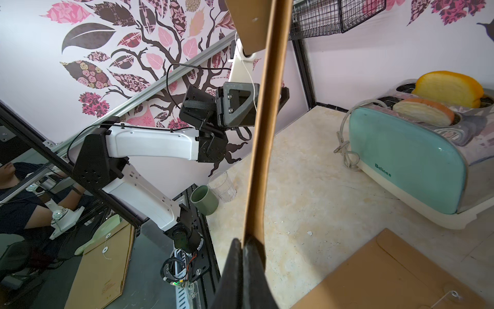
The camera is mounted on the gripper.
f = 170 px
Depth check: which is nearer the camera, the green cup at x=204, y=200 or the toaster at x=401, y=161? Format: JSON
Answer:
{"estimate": "toaster"}
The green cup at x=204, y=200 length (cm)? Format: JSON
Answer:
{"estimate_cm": 11.2}
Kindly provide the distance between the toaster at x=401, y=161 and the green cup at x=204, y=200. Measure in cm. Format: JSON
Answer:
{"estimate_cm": 56.4}
